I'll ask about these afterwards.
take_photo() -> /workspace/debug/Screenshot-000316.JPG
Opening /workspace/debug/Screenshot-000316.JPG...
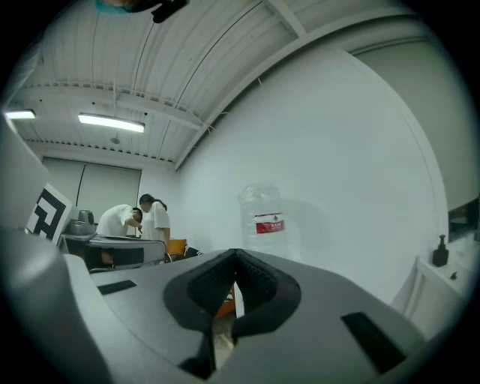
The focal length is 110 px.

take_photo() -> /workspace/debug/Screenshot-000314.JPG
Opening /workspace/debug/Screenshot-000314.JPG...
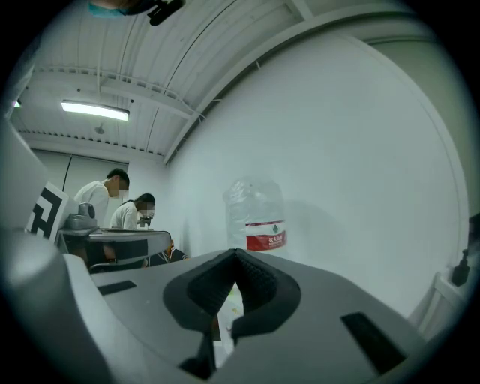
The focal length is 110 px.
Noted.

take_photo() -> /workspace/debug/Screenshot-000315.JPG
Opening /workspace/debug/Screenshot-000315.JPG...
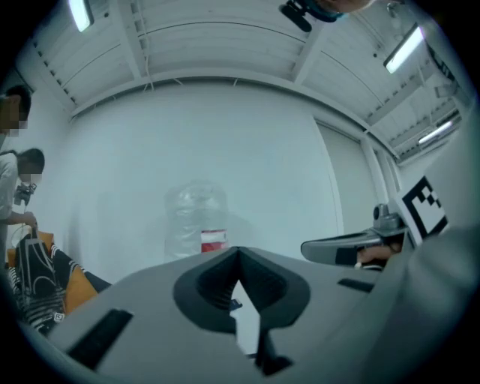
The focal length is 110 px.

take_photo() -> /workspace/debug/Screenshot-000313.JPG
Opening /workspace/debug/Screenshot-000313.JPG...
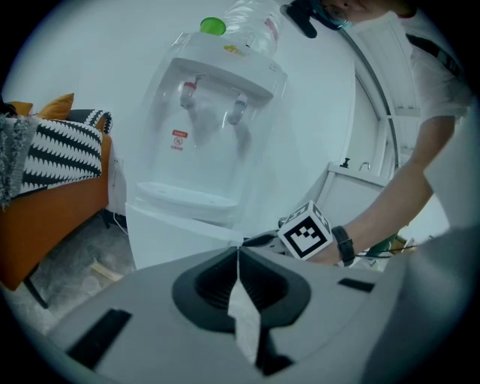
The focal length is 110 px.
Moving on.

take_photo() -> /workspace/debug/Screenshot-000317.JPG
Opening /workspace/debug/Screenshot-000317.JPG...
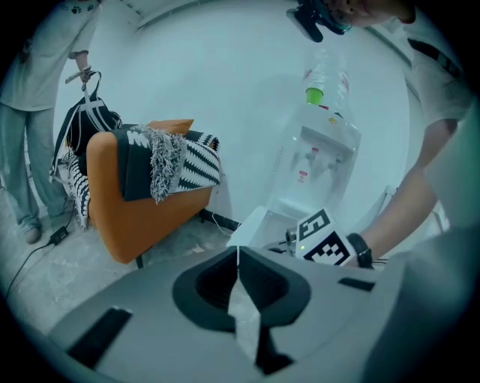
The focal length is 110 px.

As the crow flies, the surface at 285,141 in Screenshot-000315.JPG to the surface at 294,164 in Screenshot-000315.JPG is 0.235 metres.
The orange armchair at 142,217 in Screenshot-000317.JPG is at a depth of 0.275 metres.
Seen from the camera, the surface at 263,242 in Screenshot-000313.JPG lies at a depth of 0.256 metres.
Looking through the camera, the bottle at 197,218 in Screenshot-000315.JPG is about 0.365 metres away.
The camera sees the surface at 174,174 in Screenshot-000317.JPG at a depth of 0.304 metres.
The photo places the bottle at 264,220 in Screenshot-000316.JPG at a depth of 0.579 metres.
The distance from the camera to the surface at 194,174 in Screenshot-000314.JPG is 1.468 metres.
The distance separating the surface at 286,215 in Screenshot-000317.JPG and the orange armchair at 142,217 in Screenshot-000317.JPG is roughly 0.498 metres.
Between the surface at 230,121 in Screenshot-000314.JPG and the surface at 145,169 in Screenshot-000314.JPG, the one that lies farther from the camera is the surface at 145,169 in Screenshot-000314.JPG.
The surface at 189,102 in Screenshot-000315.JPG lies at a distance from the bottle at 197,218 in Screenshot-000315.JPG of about 1.178 metres.
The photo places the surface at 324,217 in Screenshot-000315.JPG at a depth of 0.762 metres.
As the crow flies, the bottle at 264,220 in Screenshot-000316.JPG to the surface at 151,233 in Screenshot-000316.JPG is 1.216 metres.
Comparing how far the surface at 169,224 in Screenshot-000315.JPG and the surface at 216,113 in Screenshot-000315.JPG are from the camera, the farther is the surface at 216,113 in Screenshot-000315.JPG.
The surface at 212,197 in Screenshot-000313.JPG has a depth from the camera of 0.277 metres.
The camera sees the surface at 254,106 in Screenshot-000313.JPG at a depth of 0.240 metres.
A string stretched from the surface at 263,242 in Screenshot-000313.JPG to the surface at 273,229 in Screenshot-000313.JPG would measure 0.568 metres.
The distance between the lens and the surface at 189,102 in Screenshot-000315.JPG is 0.899 metres.
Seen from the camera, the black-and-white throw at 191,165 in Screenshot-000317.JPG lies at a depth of 0.389 metres.
